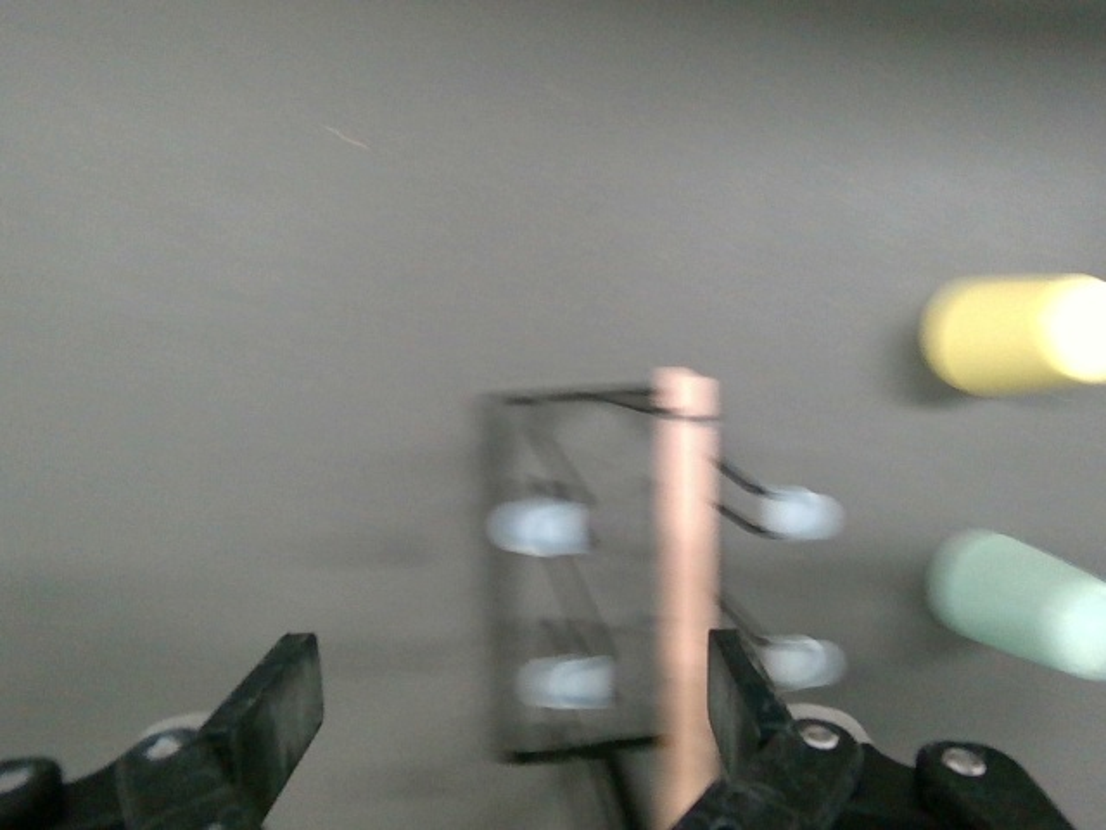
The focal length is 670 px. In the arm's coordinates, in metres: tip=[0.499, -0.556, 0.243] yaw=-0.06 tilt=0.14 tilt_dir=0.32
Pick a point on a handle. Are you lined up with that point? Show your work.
Handle: at (685, 571)
Where the gripper would land: (491, 510)
Offset right in the picture ~ 0.069 m
Offset up in the picture ~ 0.001 m
Picture right, in the arm's axes = (cos(yaw), sin(yaw)) = (cos(-0.06), sin(-0.06)) = (0.998, -0.060)
Picture up, in the arm's axes = (-sin(yaw), cos(yaw)) = (0.060, 0.998)
Move = offset right * picture right + offset up * picture up = 0.069 * (0.998, -0.060) + 0.001 * (0.060, 0.998) = (0.069, -0.003) m
New position = tip + move = (0.499, -0.556) + (0.069, -0.003) = (0.568, -0.559) m
Length of the move = sqrt(0.069**2 + (-0.003)**2) = 0.069 m
Lined up (within 0.02 m)? 0.069 >= 0.02, so no
